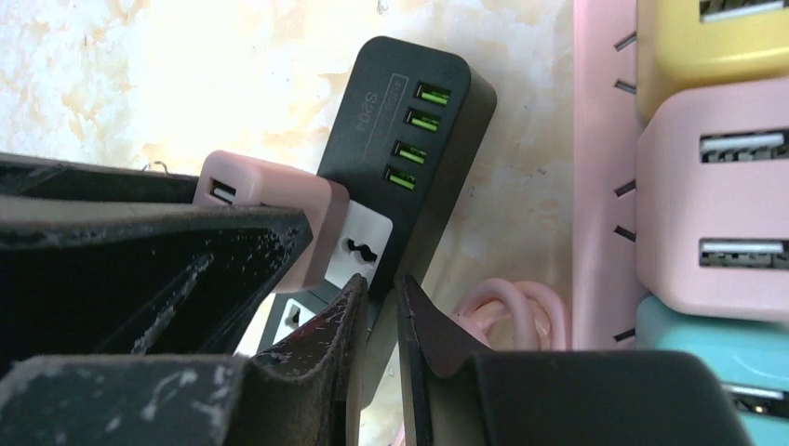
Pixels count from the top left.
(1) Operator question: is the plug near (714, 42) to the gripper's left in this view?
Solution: no
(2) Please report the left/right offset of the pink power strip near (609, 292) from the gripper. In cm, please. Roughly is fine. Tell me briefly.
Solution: Estimate: 7 centimeters to the right.
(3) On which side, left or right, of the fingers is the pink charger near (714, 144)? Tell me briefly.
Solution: right
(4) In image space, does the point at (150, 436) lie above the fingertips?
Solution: No.
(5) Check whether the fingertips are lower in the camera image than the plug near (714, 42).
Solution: Yes.
